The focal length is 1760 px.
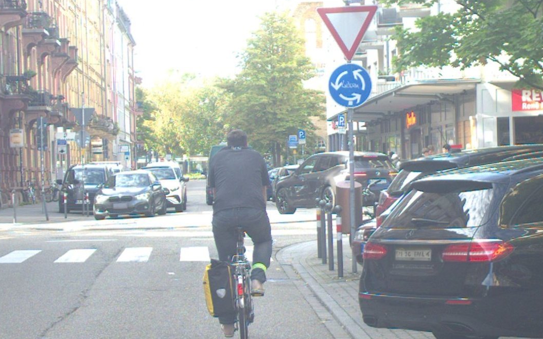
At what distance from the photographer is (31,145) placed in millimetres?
77653

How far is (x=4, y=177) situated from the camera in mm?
66573

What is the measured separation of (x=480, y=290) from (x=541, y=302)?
424 mm

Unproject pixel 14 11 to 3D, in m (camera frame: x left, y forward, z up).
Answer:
(10.25, 70.38, 6.29)

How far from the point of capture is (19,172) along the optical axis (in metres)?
71.3

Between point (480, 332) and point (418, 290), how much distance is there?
0.74 metres

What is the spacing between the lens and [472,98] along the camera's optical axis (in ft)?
184

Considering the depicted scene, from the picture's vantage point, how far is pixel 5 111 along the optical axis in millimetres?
68578

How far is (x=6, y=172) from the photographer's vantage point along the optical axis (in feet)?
218

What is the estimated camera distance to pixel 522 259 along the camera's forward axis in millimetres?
12279

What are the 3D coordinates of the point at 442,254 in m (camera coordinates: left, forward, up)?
(-1.23, 12.74, -0.61)

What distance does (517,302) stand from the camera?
12.2 m

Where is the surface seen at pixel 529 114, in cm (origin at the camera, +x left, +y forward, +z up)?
(-751, 5152, 160)

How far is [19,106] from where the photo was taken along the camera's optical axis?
234 feet
